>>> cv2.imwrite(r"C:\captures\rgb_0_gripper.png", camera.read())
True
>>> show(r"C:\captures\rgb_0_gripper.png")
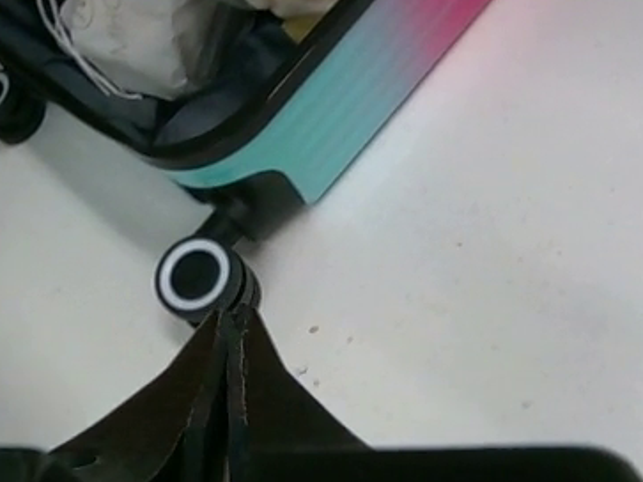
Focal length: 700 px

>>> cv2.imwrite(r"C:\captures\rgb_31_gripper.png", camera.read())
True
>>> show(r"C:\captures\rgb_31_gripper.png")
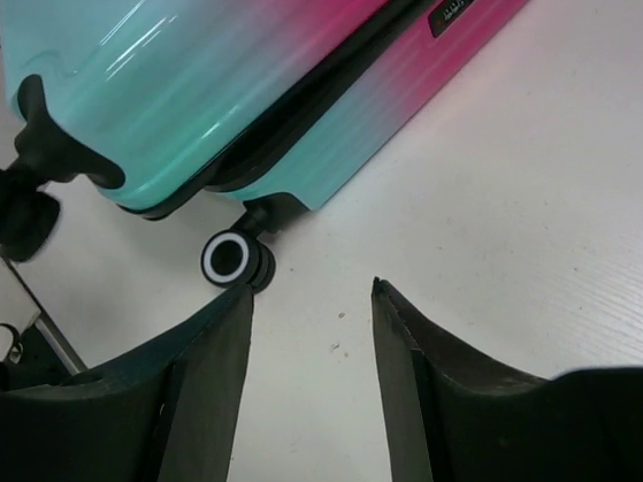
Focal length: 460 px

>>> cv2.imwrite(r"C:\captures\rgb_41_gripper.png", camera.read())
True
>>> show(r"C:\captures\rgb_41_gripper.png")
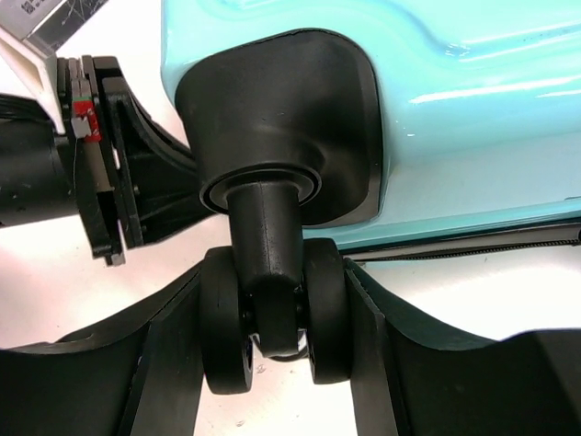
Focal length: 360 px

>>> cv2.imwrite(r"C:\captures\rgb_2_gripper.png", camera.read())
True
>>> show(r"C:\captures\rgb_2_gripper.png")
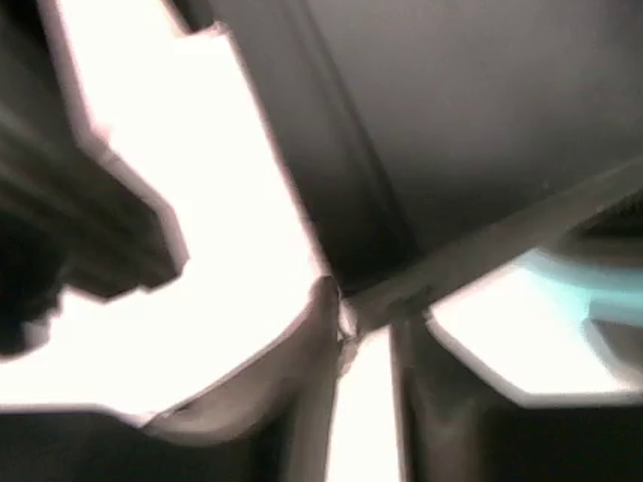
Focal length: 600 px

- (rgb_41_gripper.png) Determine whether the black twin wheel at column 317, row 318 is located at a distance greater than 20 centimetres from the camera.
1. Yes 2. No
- 2
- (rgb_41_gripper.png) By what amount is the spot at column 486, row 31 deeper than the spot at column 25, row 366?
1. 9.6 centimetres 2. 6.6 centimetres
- 2
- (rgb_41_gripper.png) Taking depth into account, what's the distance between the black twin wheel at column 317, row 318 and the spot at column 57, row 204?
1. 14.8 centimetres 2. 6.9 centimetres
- 1
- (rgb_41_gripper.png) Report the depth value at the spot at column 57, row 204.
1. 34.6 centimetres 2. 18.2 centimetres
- 2
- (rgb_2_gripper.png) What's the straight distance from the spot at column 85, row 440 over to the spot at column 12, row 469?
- 0.6 centimetres.
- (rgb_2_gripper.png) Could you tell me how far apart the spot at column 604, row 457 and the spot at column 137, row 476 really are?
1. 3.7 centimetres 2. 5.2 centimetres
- 1
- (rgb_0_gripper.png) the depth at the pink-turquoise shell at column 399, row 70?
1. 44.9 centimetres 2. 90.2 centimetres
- 1
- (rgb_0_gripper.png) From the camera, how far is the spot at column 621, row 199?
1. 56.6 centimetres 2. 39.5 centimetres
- 2
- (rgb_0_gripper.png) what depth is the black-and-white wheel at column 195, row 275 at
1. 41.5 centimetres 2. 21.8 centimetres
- 1
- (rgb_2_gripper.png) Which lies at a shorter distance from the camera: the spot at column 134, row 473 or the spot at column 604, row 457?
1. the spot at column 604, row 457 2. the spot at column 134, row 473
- 1
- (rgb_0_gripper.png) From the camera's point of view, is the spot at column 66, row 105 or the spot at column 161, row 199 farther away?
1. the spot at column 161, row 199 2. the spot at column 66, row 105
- 1
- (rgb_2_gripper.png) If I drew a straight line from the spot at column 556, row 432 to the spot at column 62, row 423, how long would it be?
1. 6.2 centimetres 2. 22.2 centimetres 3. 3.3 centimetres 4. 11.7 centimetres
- 3
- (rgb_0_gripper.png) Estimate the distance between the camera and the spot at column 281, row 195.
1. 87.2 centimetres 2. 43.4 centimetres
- 2
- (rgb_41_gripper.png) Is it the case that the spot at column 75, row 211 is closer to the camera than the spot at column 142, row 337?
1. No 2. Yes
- 1
